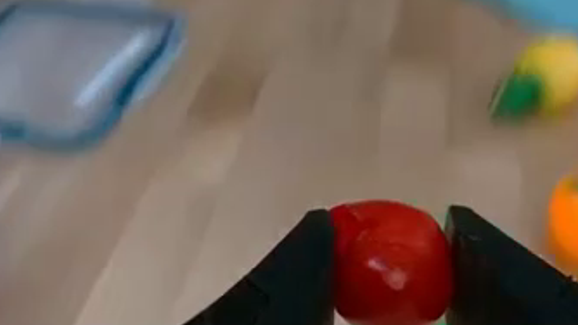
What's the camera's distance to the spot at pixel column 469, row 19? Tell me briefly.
About 48.3cm.
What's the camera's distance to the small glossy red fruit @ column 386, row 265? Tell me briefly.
About 9.0cm.
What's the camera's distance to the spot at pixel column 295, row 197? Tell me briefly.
About 34.7cm.
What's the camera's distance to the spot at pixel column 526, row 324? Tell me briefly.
About 6.5cm.
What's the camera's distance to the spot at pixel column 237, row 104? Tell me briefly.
About 41.5cm.
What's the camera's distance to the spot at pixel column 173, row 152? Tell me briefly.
About 38.1cm.
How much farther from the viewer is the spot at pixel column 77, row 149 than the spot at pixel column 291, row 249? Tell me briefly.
Approximately 30.2cm.
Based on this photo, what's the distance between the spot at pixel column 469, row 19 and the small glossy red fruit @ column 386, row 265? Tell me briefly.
44.3cm
